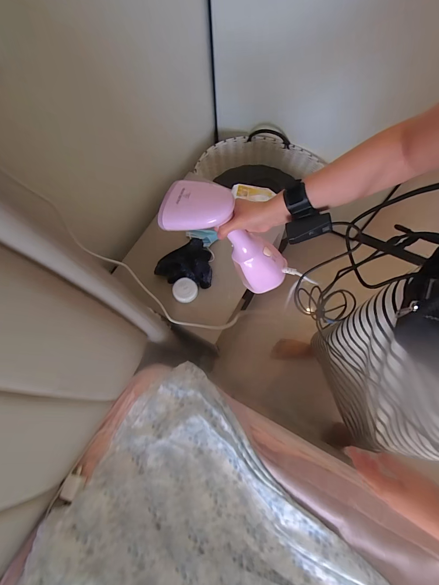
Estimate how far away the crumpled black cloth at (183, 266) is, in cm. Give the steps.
Edges: (154, 271), (212, 271)
Actual size ≈ 17.4 cm
Apparent size = 212 - 154 = 58 px
Focal length ≈ 270 px
Depth = focal length · actual size / apparent size = 270 · 17.4 / 58 = 81.0 cm
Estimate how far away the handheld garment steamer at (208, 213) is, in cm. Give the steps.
Edges: (166, 192), (285, 275)
Actual size ≈ 30.1 cm
Apparent size = √((285 - 166)² + (275 - 192)²) = 145 px
Depth = focal length · actual size / apparent size = 270 · 30.1 / 145 = 56.0 cm
